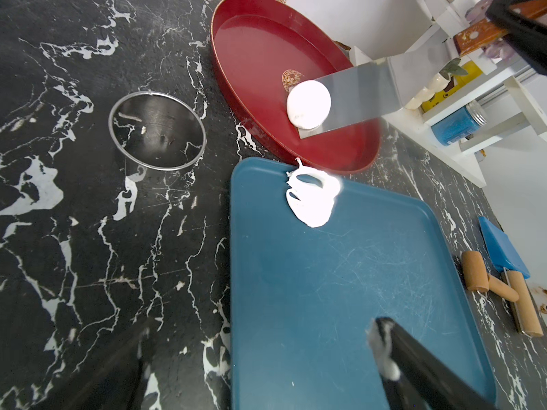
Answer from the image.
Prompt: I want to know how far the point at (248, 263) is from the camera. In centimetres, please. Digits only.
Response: 21.2

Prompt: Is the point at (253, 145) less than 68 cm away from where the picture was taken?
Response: Yes

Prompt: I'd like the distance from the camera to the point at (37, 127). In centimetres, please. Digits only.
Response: 16.7

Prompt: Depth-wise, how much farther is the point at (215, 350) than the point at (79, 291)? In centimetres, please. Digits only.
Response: 2.9

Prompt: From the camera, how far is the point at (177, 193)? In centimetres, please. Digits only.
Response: 20.4

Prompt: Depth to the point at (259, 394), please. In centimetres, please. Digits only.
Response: 17.9

